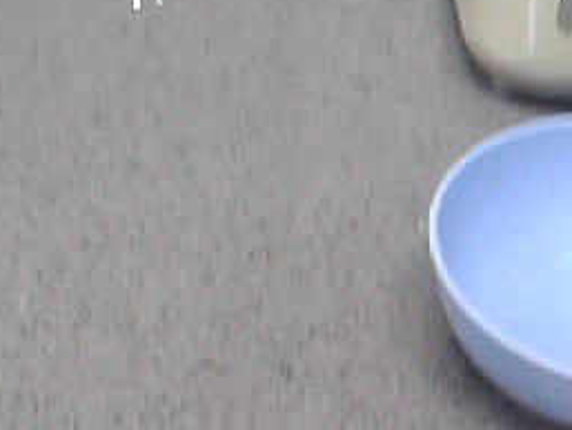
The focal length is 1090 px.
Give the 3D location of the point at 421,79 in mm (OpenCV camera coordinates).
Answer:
(64, -64, 518)

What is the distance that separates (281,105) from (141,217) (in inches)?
3.71

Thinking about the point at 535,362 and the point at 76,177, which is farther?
the point at 76,177

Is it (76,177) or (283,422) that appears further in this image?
(76,177)

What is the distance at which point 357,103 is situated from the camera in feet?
1.658

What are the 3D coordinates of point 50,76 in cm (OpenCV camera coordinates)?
(-10.8, -6.3, 52.4)

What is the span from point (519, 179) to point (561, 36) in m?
0.096

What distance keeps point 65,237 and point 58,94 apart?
0.098 meters

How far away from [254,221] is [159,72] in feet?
0.382

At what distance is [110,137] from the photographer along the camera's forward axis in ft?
1.603

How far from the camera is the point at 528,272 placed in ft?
1.312

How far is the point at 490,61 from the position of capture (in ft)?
1.613

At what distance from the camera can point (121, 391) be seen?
380 millimetres

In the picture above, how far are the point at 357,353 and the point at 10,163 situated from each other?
0.180 metres

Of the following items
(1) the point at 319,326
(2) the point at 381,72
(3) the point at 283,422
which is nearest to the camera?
(3) the point at 283,422

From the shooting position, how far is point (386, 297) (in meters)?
0.411

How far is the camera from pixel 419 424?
36.5 centimetres

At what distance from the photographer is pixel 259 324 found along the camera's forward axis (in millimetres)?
402

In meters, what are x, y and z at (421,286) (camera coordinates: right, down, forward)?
(0.052, 0.027, 0.416)

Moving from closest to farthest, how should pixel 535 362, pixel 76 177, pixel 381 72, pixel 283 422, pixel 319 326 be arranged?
pixel 535 362 → pixel 283 422 → pixel 319 326 → pixel 76 177 → pixel 381 72

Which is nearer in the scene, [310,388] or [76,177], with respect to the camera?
[310,388]

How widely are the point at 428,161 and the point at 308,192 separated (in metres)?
0.056

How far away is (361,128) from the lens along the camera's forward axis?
0.491 meters
